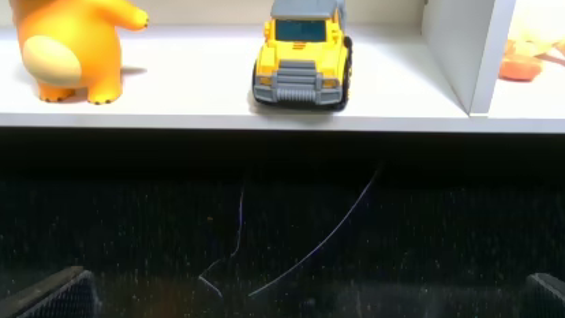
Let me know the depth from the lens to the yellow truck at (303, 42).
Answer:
The yellow truck at (303, 42) sits about 0.267 metres away.
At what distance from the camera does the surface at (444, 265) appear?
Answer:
I'd estimate 0.308 metres.
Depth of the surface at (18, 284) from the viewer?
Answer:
That's 0.300 metres.
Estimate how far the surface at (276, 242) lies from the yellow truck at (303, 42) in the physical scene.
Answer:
Somewhere around 0.148 metres.
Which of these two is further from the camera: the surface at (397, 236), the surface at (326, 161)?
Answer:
It would be the surface at (326, 161).
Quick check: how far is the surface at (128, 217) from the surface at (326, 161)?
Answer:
Roughly 0.186 metres.
